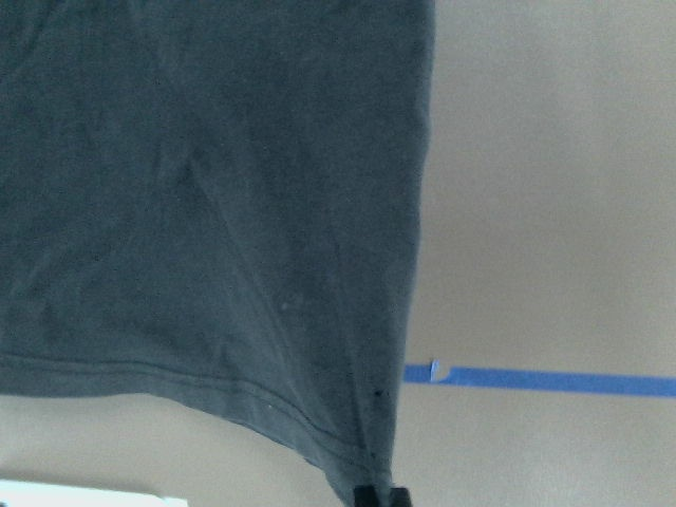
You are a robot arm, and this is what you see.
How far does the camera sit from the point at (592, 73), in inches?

9.5

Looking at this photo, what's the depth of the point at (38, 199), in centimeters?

27.3

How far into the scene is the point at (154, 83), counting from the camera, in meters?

0.263

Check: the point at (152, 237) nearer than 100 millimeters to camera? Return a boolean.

False

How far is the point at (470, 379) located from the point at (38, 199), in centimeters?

25.5

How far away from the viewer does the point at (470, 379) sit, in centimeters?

24.9

